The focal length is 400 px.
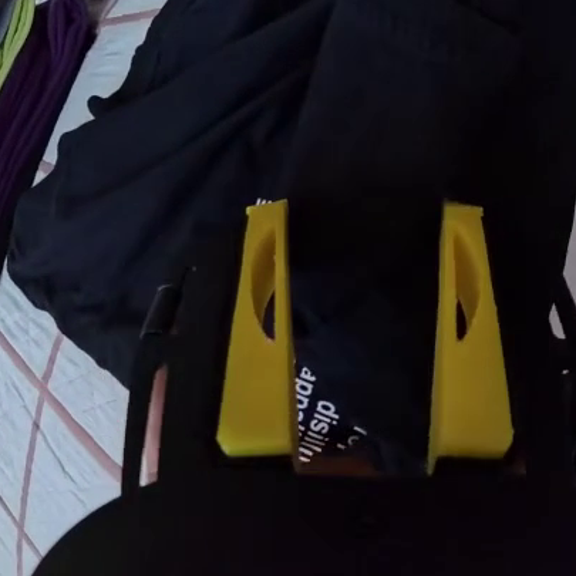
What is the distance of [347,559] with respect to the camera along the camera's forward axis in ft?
0.16

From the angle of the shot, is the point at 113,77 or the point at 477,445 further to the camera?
the point at 113,77

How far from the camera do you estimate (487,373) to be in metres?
0.07

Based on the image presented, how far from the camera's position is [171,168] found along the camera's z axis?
0.28 m

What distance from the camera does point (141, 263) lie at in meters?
0.31

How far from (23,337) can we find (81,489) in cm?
18.8

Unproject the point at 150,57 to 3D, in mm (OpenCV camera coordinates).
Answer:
(-151, -228, 355)

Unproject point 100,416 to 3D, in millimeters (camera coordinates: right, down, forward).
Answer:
(-165, 116, 330)

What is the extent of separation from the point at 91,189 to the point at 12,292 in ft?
0.77

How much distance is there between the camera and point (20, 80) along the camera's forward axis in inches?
16.71

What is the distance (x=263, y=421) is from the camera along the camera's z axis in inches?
2.82

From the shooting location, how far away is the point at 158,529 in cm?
5.5

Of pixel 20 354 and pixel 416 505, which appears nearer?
pixel 416 505

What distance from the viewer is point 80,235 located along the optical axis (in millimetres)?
338

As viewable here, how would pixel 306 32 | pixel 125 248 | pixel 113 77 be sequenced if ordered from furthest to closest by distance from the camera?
pixel 113 77 → pixel 125 248 → pixel 306 32

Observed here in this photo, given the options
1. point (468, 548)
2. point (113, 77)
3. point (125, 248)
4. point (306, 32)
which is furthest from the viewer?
point (113, 77)

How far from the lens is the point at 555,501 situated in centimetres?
4.8

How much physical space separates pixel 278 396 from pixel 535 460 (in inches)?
1.88

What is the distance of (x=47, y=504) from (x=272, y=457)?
45.3cm

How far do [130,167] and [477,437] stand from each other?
318 mm

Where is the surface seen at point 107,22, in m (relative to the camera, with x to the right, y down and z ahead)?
(-0.280, -0.366, 0.467)

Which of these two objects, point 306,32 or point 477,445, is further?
point 306,32

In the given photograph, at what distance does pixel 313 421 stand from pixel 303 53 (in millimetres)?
242
